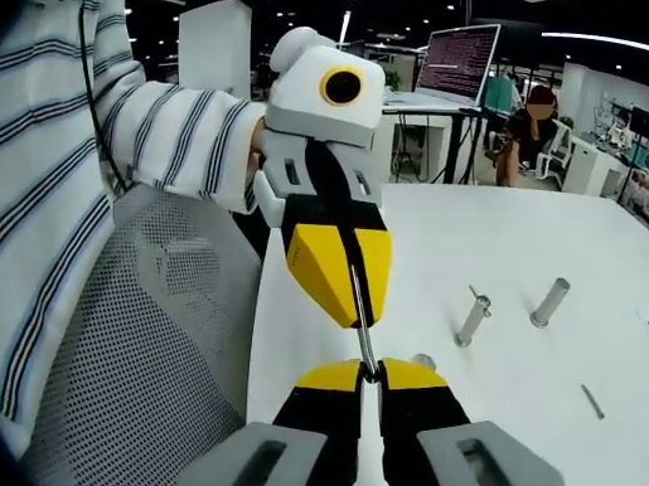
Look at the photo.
- By what amount is the spot at x=410, y=131 deeper than the spot at x=435, y=72? I need it in cm. Leave out the unit.
= 161.7
- How much distance separates the camera from the held cotter pin @ x=363, y=329? I need it in cm. Leave out the unit.
= 10.6
- How much distance separates the camera from the spot at x=493, y=304? I need it in cm. Leave out the unit.
= 26.6
- Is the spot at x=556, y=84 out past 200 centimetres from the camera? True or false?
= True.
- Distance between the held cotter pin @ x=363, y=329 and the spot at x=410, y=131 please
I need it in cm. Leave out the unit.
= 252.3
- Which one's nearer, the spot at x=190, y=180 or the spot at x=497, y=86?
= spot at x=190, y=180
